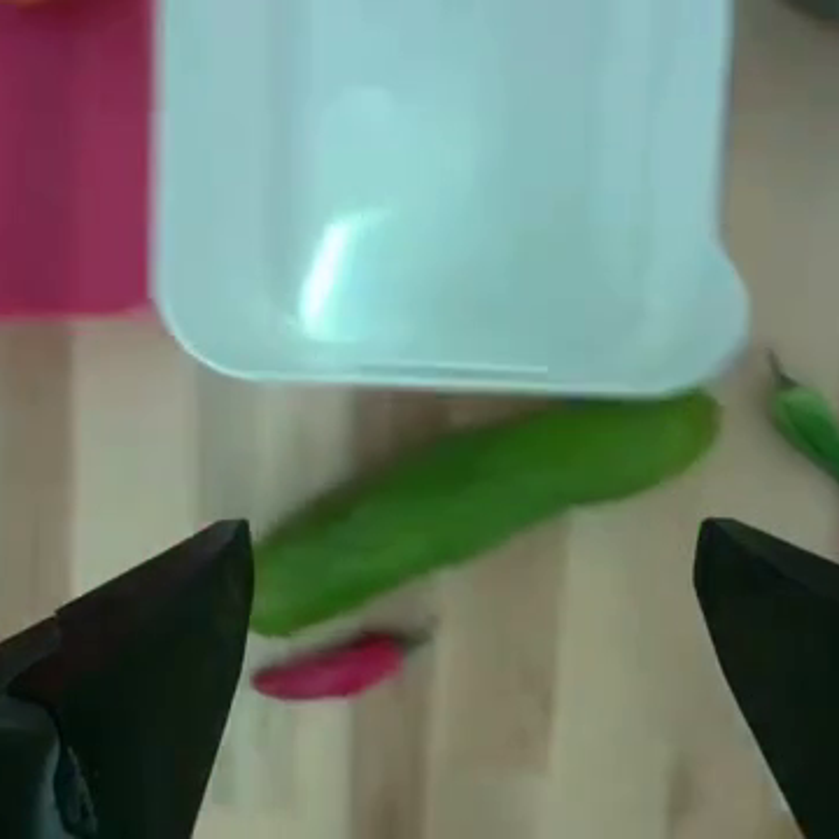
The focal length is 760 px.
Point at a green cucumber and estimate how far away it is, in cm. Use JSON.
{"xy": [483, 504], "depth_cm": 22.0}
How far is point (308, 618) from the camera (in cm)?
23.6
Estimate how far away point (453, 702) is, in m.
0.266
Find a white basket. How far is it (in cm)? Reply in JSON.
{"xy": [446, 210], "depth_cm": 24.7}
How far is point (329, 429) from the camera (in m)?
0.258
